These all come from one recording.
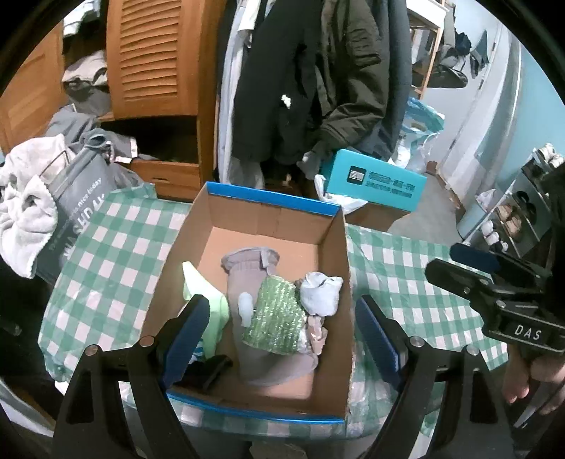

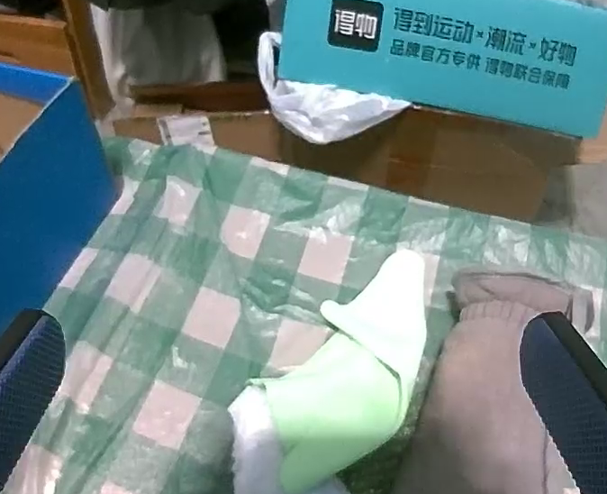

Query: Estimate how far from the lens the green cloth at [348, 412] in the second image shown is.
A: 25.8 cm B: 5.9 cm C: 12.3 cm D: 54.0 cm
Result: A
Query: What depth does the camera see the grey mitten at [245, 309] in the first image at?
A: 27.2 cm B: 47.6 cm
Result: A
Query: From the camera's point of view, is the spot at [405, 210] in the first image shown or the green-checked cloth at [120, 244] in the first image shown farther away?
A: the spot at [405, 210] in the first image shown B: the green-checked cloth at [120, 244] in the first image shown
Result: A
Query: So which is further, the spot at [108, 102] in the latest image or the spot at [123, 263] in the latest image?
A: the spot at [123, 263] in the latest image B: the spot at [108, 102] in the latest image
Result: B
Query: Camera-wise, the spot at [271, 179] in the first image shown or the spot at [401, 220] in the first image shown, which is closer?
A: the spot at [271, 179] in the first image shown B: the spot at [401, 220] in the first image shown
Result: A
